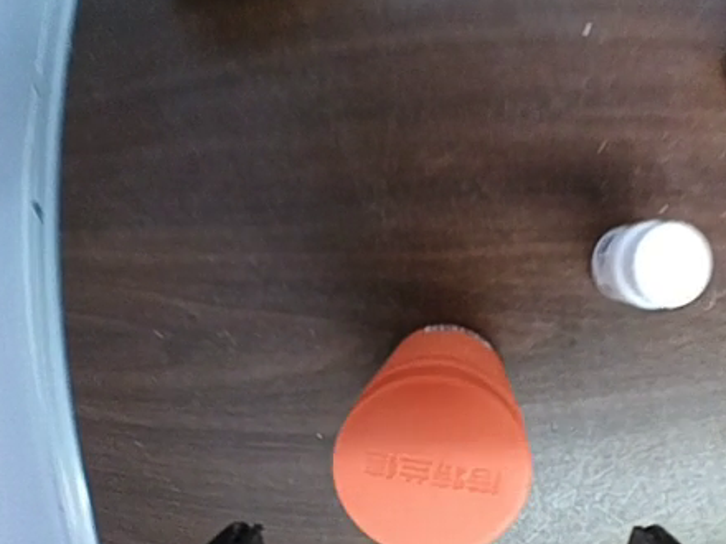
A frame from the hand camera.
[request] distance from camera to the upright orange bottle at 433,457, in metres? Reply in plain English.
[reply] The z-distance from the camera to the upright orange bottle at 433,457 is 0.135 metres.
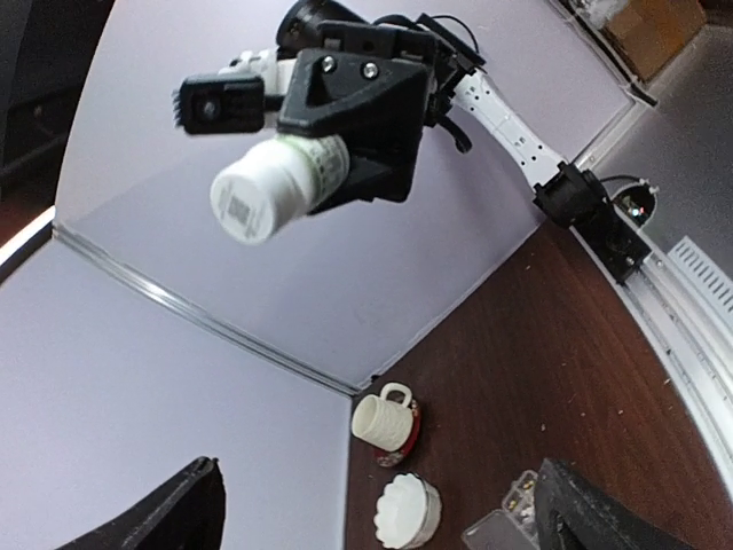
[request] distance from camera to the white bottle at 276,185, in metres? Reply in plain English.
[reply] The z-distance from the camera to the white bottle at 276,185 is 0.104 metres.
